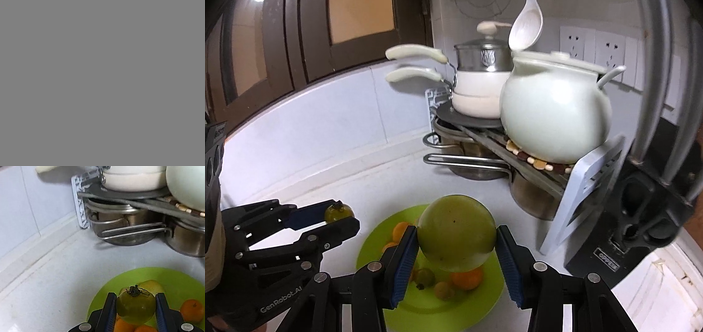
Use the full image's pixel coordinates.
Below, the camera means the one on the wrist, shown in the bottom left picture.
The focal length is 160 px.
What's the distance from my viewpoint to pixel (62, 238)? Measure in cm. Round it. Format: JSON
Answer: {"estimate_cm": 44}
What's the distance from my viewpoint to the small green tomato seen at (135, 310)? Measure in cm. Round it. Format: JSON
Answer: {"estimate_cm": 10}
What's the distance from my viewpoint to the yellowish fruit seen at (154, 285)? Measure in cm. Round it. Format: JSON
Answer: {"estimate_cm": 23}
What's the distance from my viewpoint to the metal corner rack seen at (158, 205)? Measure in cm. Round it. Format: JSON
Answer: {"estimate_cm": 28}
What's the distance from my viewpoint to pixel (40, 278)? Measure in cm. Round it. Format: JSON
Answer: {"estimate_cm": 35}
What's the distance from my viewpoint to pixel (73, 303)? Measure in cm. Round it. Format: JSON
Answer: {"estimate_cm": 29}
